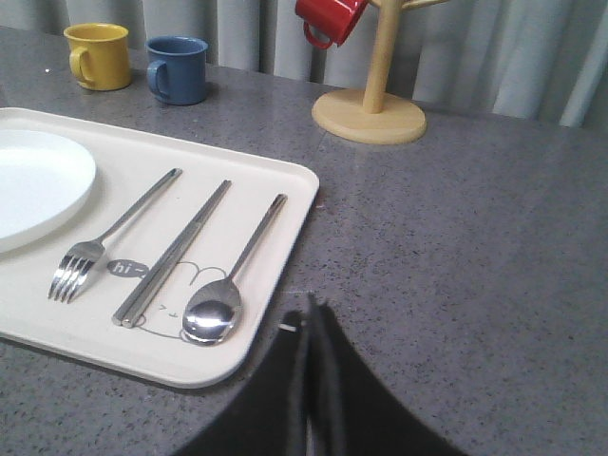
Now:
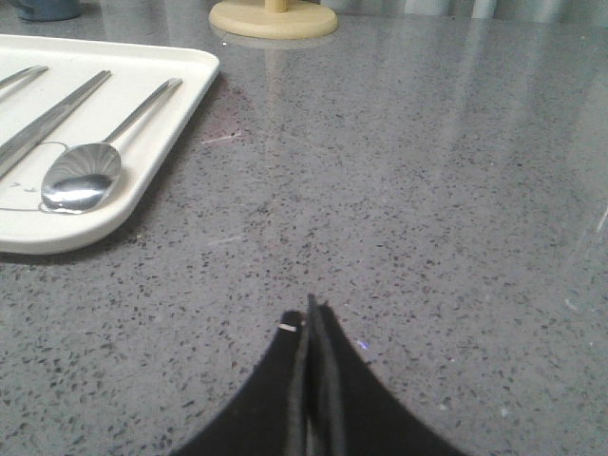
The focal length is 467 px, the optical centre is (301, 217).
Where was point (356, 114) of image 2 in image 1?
[431, 252]
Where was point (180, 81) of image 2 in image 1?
[286, 198]
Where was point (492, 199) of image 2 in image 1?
[538, 377]
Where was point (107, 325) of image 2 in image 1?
out of view
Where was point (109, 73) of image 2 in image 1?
[230, 183]
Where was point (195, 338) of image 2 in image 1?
out of view
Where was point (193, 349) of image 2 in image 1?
out of view
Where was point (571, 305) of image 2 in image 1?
out of view
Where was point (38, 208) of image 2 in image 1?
[179, 336]
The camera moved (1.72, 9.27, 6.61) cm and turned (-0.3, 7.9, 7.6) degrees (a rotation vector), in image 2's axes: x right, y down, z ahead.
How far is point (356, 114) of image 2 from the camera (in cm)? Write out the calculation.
Match in image 1: (431, 252)
Lens distortion: small
Corrected for the turn = (431, 252) rotated by (0.3, -7.9, -7.6) degrees = (367, 236)
Parallax in y = 236 − 114 = 122 px
Pixels from centre = 236 − 217 = 19 px
Depth = (focal length × move down − pixels from centre × move ahead) ÷ parallax = (467 × 9.27 − 19 × 6.61) ÷ 122 = (4329.09 − 125.59) ÷ 122 = 4203.5 ÷ 122 = 34.5 cm
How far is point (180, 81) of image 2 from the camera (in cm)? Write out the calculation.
Match in image 1: (286, 198)
Lens distortion: small
Corrected for the turn = (286, 198) rotated by (0.3, -7.9, -7.6) degrees = (218, 202)
Parallax in y = 202 − 81 = 121 px
Pixels from centre = 202 − 217 = -15 px
Depth = (focal length × move down − pixels from centre × move ahead) ÷ parallax = (467 × 9.27 − (-15) × 6.61) ÷ 121 = (4329.09 − (-99.15)) ÷ 121 = 4428.24 ÷ 121 = 36.6 cm
